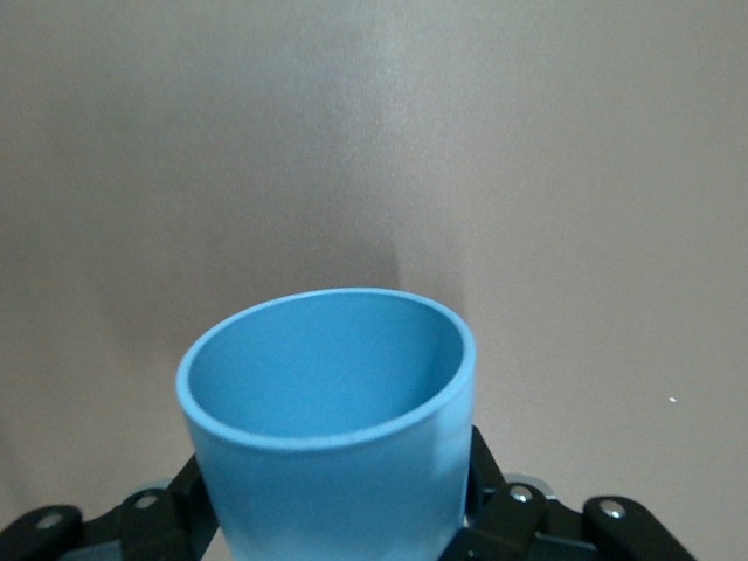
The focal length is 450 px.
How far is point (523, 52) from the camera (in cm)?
19.5
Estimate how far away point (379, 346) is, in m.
0.155
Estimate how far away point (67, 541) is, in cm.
10.0
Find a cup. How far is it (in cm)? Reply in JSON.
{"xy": [325, 400], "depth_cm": 15.8}
